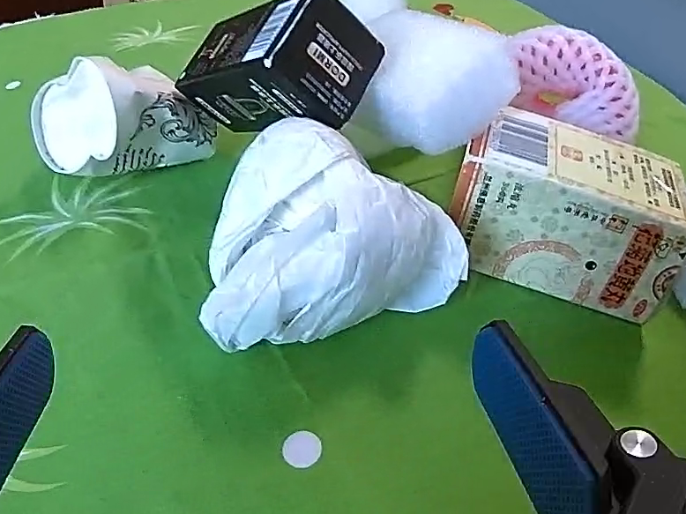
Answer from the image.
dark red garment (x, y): no dark red garment in view
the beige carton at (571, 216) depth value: 17 centimetres
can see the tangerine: no
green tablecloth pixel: (175, 485)
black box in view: yes
